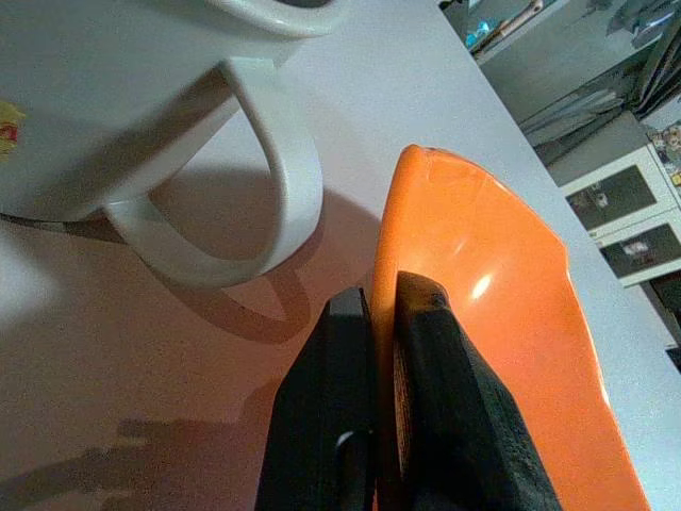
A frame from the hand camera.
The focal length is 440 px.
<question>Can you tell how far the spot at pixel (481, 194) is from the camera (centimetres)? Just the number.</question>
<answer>16.0</answer>
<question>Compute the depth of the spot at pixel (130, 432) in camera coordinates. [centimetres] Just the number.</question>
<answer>10.1</answer>
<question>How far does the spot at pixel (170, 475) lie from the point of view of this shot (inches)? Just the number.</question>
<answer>4.0</answer>
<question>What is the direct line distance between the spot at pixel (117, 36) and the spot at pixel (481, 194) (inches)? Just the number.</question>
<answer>5.0</answer>
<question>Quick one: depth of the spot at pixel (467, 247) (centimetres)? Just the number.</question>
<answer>18.0</answer>
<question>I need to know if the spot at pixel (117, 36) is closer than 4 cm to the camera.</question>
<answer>No.</answer>
